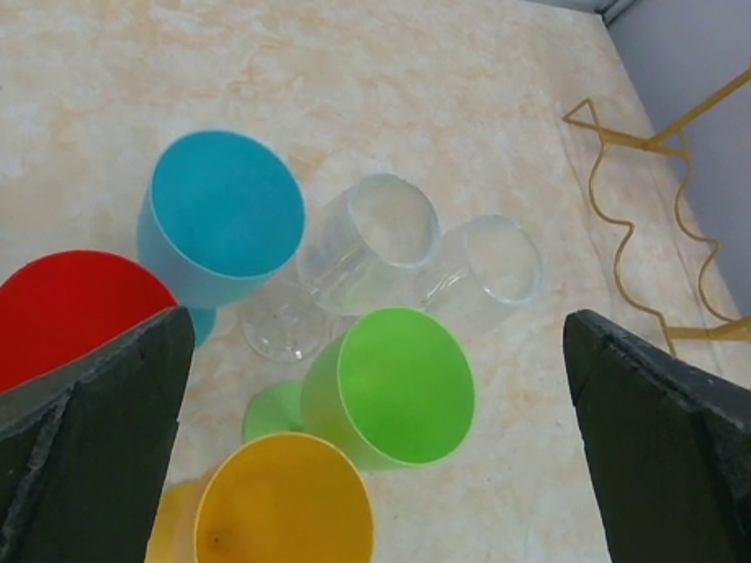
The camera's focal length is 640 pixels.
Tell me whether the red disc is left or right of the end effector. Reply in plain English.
Relative to my fingers, the red disc is on my left.
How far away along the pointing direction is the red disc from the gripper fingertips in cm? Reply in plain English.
Along where the gripper points, the separation between its tips and the red disc is 8.8 cm.
